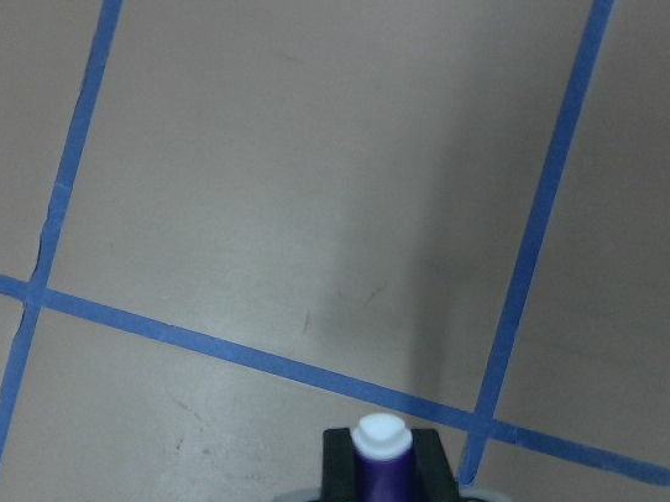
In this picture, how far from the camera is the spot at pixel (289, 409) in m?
0.297 m
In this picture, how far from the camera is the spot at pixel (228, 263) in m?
0.297 m
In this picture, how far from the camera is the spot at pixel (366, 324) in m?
0.295 m
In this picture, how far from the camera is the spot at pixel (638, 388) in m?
0.289 m
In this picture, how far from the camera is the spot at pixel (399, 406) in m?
0.294 m
